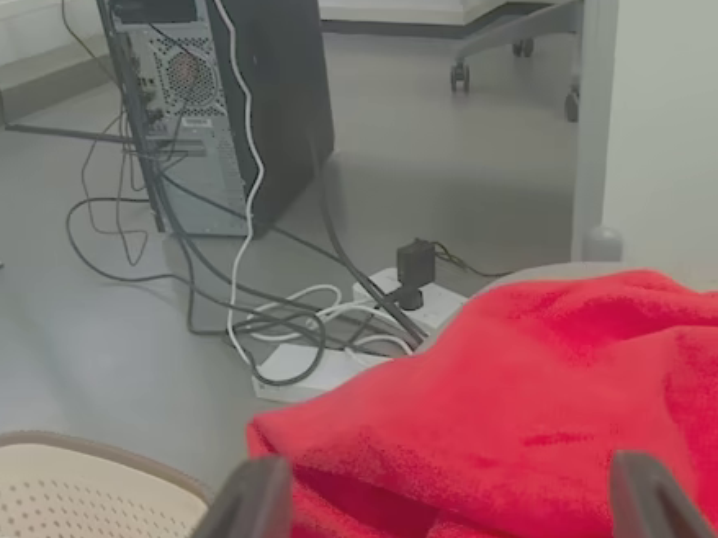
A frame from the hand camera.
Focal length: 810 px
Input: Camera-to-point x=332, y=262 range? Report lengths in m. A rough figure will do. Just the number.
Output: 1.4
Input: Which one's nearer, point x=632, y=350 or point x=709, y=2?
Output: point x=632, y=350
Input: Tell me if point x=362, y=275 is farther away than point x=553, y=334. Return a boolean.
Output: True
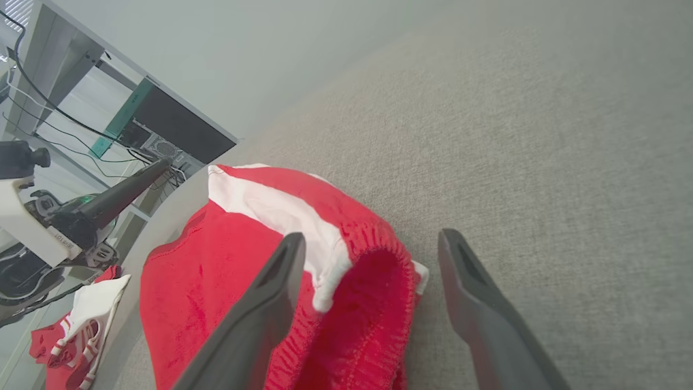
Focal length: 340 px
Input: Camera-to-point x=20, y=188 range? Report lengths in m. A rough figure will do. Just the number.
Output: 0.3
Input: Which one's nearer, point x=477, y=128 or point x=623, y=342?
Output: point x=623, y=342
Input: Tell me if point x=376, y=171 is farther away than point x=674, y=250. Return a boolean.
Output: True
